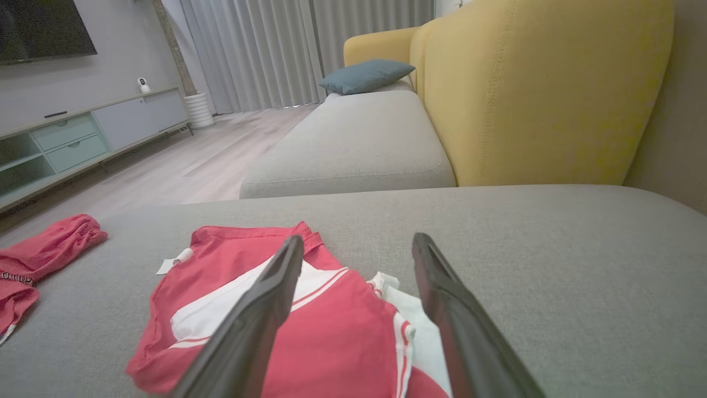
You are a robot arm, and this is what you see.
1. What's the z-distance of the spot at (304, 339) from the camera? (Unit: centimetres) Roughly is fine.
18 cm
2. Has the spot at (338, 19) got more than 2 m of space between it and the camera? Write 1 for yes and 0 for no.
1
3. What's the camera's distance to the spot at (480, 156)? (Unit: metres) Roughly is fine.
0.55 m
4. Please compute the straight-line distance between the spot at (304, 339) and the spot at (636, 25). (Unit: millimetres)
631 mm
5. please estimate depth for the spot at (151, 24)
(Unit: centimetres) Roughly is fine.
279 cm
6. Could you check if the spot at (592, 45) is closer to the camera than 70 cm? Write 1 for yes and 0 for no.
1
